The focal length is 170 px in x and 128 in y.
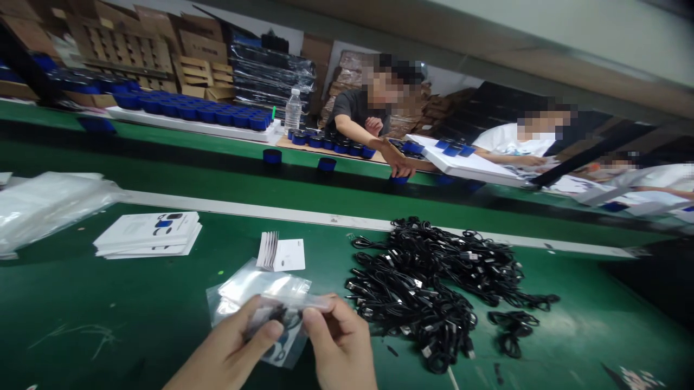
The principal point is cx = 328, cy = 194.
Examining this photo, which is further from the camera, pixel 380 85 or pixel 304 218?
pixel 380 85

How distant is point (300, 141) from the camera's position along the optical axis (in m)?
0.72

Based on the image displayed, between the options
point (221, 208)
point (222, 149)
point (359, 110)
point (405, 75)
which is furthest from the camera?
point (359, 110)

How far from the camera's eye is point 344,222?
0.41 m

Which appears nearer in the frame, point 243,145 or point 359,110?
point 243,145

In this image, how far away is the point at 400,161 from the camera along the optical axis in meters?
0.52

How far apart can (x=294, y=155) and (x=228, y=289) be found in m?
0.61

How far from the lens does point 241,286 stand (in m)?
0.26

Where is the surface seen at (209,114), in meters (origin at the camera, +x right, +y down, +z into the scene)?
(-0.432, -0.387, 0.616)

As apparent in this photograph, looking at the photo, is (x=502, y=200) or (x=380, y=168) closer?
(x=380, y=168)

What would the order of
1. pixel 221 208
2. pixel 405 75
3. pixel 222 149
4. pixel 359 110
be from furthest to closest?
pixel 359 110, pixel 405 75, pixel 222 149, pixel 221 208

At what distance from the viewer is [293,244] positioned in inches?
13.05

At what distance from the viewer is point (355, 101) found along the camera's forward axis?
30.37 inches

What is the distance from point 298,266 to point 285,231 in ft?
0.31

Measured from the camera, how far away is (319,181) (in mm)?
630

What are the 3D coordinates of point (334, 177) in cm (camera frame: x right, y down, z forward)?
(2.5, -8.6, 63.5)

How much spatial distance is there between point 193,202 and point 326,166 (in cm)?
39.4

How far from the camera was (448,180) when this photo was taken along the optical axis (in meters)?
0.72

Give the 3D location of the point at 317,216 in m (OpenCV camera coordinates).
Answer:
(-0.023, 0.068, 0.406)

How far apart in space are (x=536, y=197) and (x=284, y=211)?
53.35 inches

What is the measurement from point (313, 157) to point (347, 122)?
21.3 cm

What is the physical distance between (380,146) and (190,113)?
0.68m

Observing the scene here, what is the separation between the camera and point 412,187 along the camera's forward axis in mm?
713
